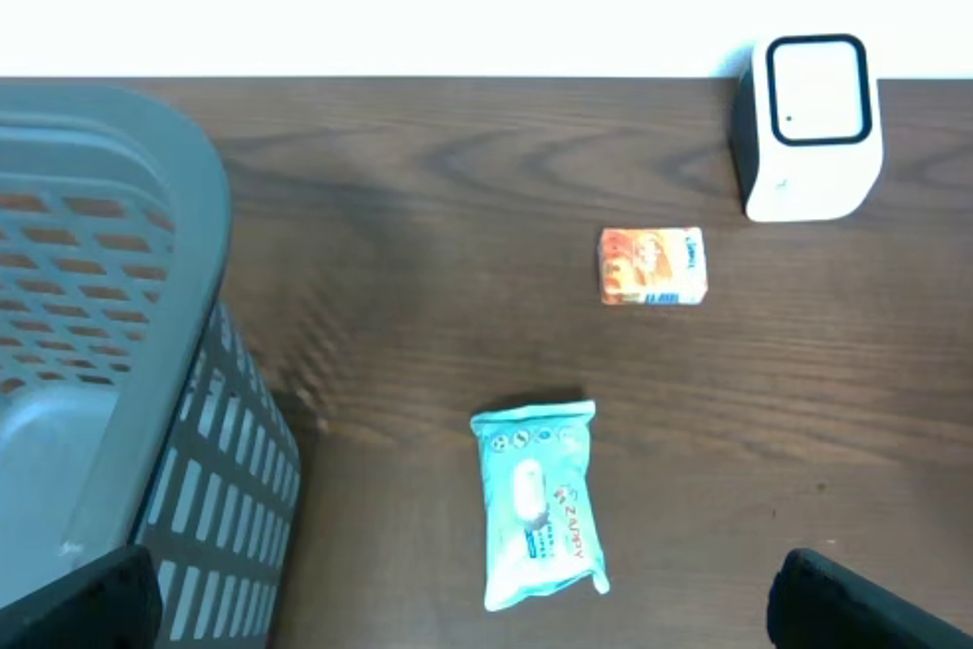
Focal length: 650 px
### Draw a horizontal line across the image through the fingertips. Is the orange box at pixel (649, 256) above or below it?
above

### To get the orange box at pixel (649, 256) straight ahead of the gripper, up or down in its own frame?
down

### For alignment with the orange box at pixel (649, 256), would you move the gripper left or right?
right

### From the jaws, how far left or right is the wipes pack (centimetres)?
right: 5.3 centimeters

